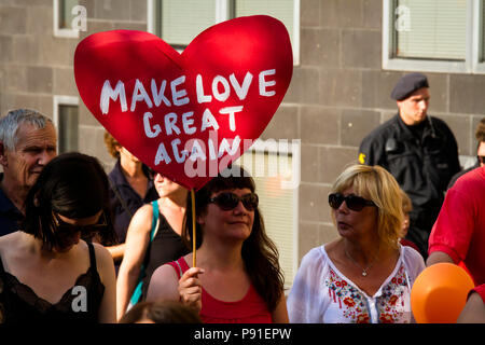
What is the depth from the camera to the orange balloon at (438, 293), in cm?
596.8
